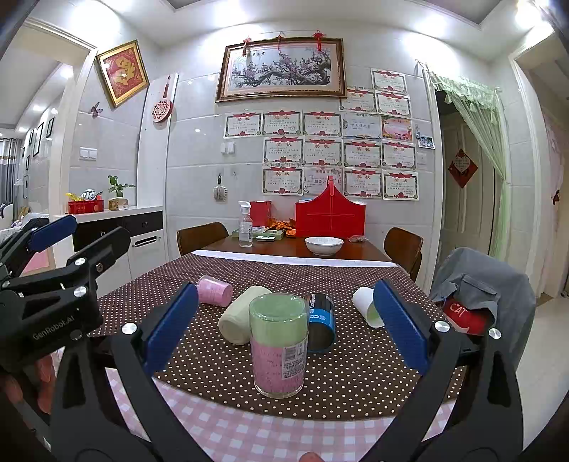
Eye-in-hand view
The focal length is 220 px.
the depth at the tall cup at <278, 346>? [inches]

Roughly 7.9 in from the viewpoint.

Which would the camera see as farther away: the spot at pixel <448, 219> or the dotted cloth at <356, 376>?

My answer is the spot at pixel <448, 219>.

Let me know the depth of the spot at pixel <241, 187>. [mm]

Somewhere near 1521 mm.

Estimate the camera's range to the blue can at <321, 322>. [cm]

Depth: 30.8 cm.

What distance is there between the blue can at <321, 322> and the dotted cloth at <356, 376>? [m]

Roughly 0.104 m in a straight line.

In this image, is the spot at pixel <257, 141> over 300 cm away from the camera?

No.

